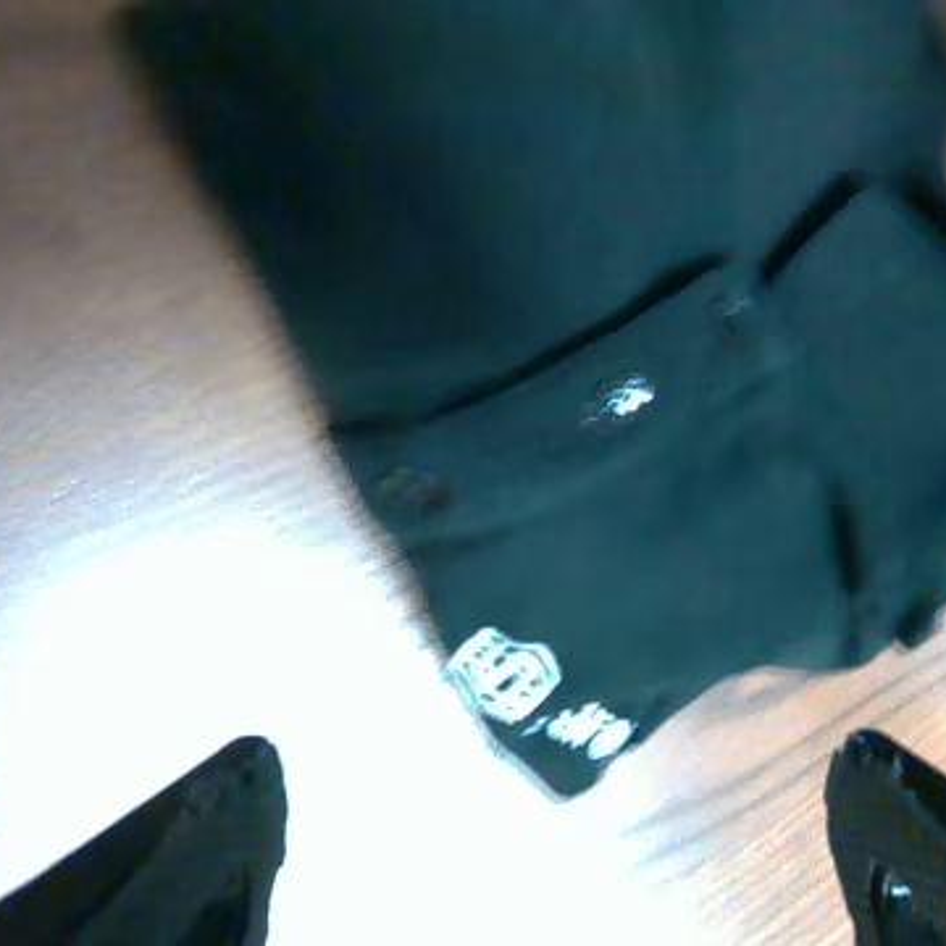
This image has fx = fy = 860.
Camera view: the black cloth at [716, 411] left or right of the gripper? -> right
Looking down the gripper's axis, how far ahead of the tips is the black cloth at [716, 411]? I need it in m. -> 0.119
